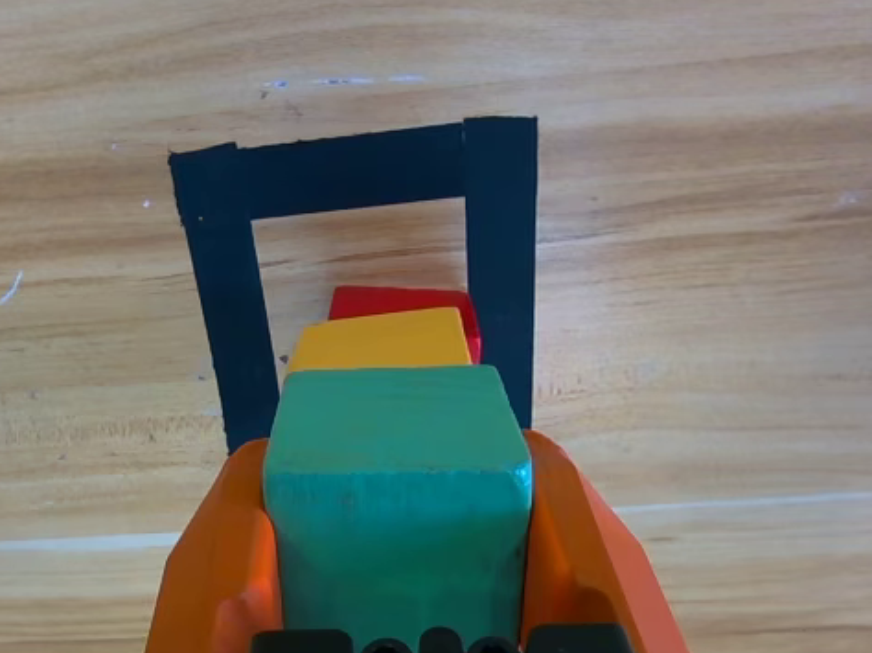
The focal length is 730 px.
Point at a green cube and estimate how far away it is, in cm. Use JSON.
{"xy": [394, 499], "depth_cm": 11.1}
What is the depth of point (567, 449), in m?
0.241
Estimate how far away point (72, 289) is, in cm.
22.3
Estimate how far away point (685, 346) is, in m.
0.222
